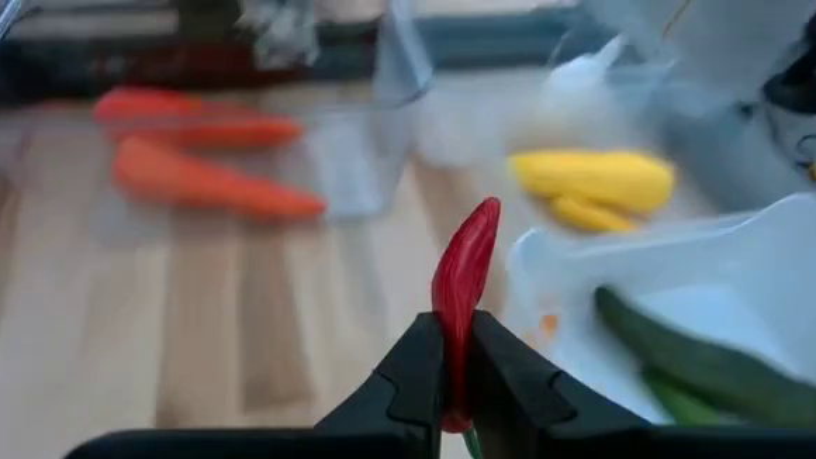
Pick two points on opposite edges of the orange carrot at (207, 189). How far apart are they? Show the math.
Physical size ≈ 12.5 cm
Edges: (114, 160), (295, 217)
Apparent size = sqrt((295 - 114)^2 + (217 - 160)^2) = 190 px
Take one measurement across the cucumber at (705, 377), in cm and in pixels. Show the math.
Physical size ≈ 3.0 cm
Edges: (697, 396), (720, 346)
Apparent size = sqrt((720 - 697)^2 + (396 - 346)^2) = 55 px
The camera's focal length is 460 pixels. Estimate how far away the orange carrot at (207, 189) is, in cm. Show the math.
Depth = focal length * physical size / apparent size = 460 * 12.5 / 190 = 30.3 cm
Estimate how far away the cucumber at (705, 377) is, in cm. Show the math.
Depth = focal length * physical size / apparent size = 460 * 3.0 / 55 = 25.1 cm
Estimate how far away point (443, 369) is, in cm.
8.8
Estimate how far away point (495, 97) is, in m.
0.36
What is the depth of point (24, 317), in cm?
26.3
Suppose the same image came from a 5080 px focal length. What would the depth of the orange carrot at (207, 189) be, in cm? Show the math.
Depth = focal length * physical size / apparent size = 5080 * 12.5 / 190 = 334.2 cm
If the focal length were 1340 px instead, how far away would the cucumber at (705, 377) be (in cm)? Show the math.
Depth = focal length * physical size / apparent size = 1340 * 3.0 / 55 = 73.1 cm
